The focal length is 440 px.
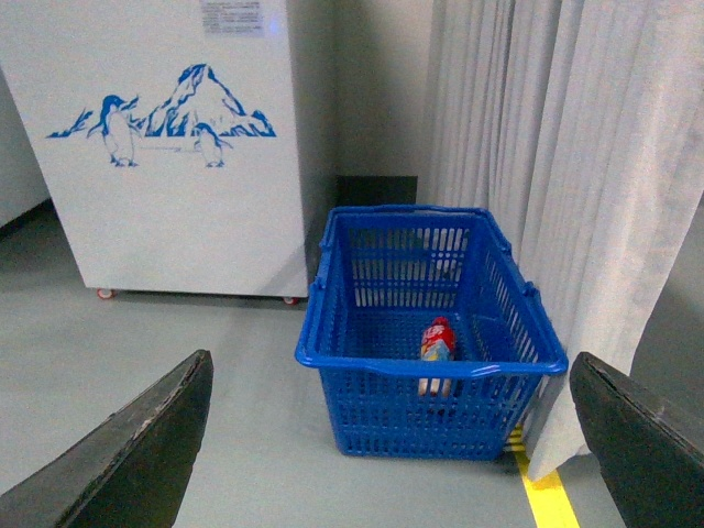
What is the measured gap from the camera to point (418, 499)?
63.3 centimetres

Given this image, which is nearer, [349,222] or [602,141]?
[602,141]

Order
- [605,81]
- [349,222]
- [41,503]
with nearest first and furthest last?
[41,503] → [605,81] → [349,222]

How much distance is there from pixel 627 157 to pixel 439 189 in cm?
61.7

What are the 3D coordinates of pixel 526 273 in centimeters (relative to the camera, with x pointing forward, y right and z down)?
(63.9, 25.4, 0.6)

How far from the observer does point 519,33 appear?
0.580m

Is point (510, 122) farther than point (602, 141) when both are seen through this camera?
Yes

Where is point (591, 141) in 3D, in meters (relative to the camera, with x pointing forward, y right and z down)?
(0.448, 0.246, -0.132)

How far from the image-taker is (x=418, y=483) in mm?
654

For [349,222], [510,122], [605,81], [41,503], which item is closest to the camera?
[41,503]

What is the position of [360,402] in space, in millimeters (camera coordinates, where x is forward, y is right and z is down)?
(597, 11, 181)

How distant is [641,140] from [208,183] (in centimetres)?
69.6

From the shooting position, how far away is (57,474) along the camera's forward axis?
2.53 inches

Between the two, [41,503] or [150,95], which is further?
[150,95]

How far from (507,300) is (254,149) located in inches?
19.97

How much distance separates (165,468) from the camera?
0.259ft

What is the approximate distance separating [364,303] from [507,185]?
0.374m

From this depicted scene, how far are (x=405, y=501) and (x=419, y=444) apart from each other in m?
0.081

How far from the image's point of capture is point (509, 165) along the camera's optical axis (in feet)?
2.184

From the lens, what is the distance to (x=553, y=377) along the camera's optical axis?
1.837ft

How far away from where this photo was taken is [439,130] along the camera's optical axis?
1.013m

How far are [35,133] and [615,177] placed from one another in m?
0.934

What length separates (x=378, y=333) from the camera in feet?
2.853
